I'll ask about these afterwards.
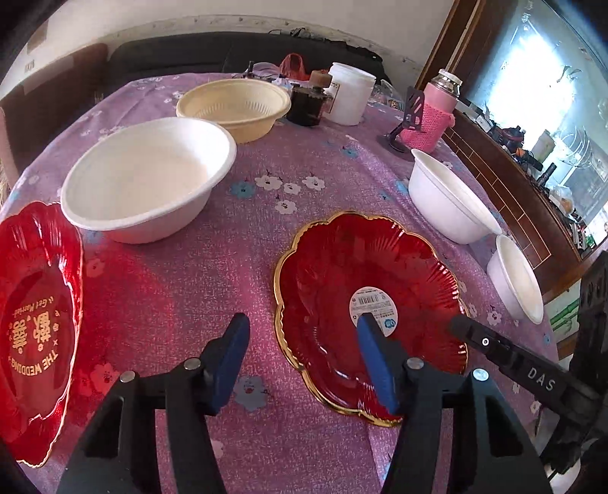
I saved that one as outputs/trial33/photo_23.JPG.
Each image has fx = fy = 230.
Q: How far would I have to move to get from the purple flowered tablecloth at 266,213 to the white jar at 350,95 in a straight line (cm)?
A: 28.4 cm
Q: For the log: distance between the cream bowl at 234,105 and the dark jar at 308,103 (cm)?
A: 11.1 cm
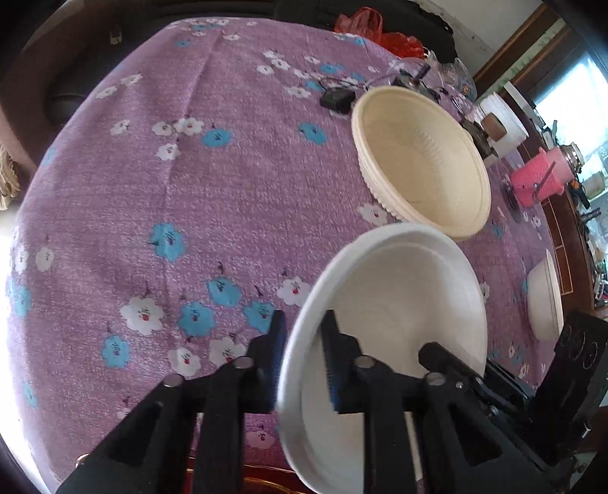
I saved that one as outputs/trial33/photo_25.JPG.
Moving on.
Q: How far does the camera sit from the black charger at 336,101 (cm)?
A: 19.2 cm
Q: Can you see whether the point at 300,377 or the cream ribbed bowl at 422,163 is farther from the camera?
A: The cream ribbed bowl at 422,163
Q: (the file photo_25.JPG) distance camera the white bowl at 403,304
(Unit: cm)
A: 14.5 cm
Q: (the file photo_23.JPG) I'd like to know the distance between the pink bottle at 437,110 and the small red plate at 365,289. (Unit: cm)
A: 37.5 cm
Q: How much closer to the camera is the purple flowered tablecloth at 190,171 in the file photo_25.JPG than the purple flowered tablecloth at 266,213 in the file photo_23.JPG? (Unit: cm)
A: 5.8 cm
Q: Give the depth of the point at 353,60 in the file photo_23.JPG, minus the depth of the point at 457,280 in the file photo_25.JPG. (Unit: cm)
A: 89.4 cm
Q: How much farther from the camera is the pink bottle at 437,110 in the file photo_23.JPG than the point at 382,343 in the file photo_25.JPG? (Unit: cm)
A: 16.8 cm
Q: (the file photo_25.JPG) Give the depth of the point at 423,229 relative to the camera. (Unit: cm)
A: 10.9 cm
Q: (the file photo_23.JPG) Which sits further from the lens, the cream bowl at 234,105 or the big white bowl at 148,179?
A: The cream bowl
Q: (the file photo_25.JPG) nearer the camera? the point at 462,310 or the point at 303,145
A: The point at 462,310
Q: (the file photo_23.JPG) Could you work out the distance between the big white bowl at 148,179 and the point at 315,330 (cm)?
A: 20.4 cm
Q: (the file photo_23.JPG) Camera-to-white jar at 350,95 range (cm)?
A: 32.1 cm
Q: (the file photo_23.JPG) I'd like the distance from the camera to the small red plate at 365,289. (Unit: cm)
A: 18.1 cm
